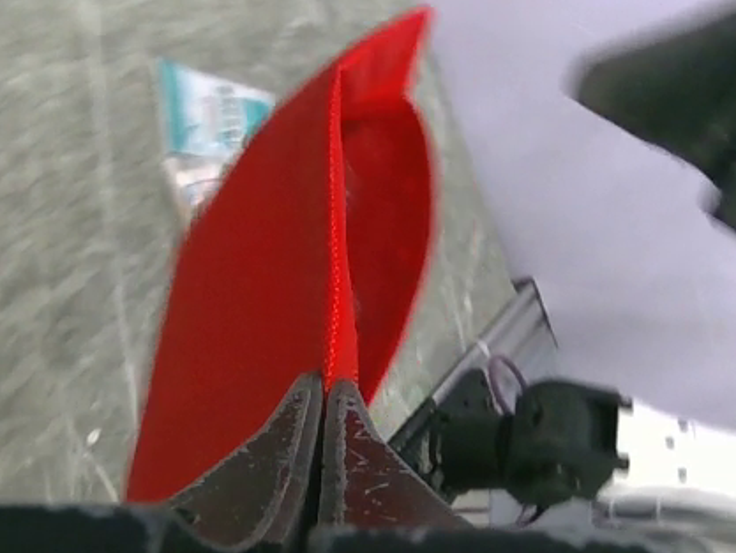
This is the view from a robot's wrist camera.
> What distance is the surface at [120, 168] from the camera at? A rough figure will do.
roughly 0.39 metres
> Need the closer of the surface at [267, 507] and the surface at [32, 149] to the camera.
the surface at [267, 507]
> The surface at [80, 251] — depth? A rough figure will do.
roughly 0.36 metres
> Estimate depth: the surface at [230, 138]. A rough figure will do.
roughly 0.45 metres
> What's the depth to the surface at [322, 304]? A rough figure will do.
roughly 0.15 metres
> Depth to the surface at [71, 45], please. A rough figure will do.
roughly 0.38 metres
